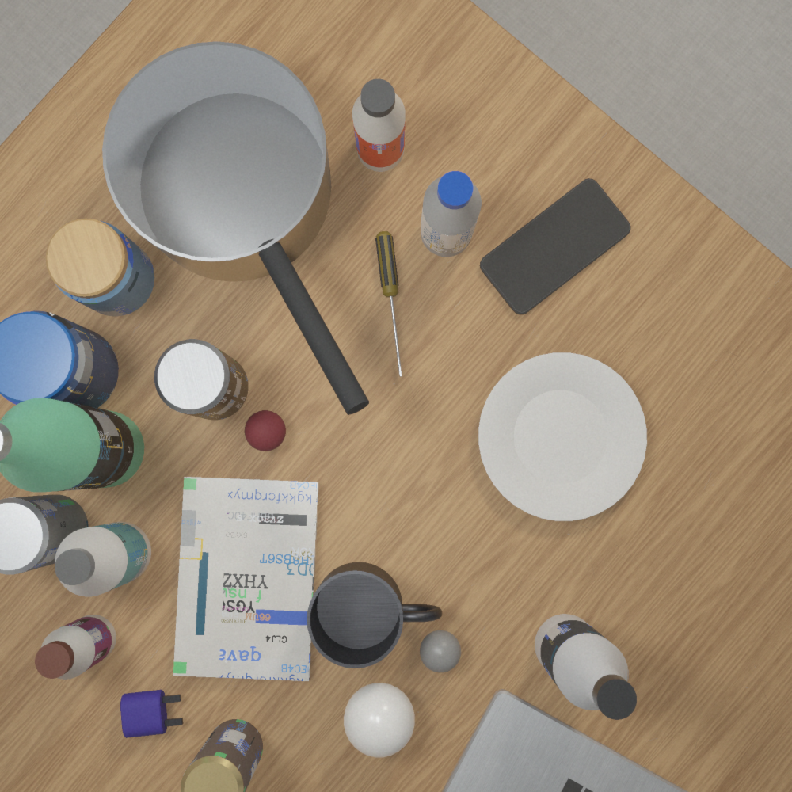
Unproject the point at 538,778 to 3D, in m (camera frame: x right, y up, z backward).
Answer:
(0.135, -0.364, -0.966)

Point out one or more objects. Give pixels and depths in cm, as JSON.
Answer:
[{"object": "can", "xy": [36, 530], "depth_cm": 87.3}]

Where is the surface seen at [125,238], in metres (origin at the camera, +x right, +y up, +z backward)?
(-0.247, 0.143, -0.925)

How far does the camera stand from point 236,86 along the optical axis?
1004 mm

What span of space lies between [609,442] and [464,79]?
1.289 feet

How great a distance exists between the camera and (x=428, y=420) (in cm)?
100.2

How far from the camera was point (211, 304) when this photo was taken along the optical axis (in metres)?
1.010

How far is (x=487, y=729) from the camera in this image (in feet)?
3.180

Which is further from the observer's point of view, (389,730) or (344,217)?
(344,217)

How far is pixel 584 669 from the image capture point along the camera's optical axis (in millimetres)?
813

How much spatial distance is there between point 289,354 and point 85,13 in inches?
51.48

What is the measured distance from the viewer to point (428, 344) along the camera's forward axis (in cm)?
100.7

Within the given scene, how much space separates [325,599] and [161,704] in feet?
0.602

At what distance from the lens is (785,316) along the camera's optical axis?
1009 millimetres

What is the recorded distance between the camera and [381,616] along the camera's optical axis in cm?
98.5

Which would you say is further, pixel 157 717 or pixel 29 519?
pixel 157 717

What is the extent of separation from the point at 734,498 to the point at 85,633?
0.629 meters
